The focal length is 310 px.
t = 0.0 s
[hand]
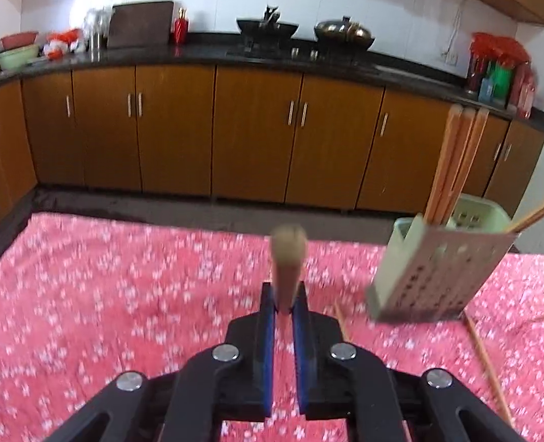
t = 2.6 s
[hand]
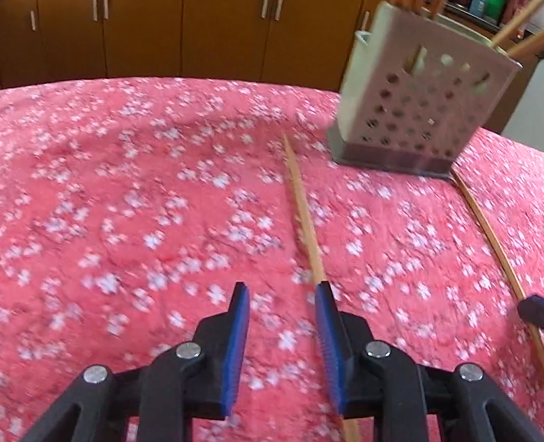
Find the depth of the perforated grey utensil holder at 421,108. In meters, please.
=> 0.221 metres.
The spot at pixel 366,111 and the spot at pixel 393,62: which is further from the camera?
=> The spot at pixel 366,111.
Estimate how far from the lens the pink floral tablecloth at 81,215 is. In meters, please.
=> 0.189 metres.
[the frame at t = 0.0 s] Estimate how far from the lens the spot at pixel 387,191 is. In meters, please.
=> 1.599 metres.
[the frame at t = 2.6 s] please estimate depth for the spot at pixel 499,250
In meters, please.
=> 0.224 metres.
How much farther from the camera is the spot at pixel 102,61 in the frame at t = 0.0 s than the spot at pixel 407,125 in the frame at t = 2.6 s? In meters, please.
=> 0.953 metres.
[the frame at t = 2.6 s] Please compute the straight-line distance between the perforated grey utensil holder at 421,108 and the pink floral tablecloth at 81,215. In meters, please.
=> 0.272 metres.
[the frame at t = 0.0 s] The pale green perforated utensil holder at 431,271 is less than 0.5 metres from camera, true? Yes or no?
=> Yes.
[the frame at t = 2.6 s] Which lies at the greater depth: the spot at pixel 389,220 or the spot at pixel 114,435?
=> The spot at pixel 389,220.
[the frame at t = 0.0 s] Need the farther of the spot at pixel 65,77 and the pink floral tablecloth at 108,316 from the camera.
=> The spot at pixel 65,77.
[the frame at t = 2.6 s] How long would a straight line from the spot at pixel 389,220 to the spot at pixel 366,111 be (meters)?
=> 0.088 metres.
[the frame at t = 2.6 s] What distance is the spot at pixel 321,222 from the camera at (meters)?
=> 0.218 metres.
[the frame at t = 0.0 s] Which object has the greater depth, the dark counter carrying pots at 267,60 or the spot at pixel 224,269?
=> The dark counter carrying pots at 267,60.
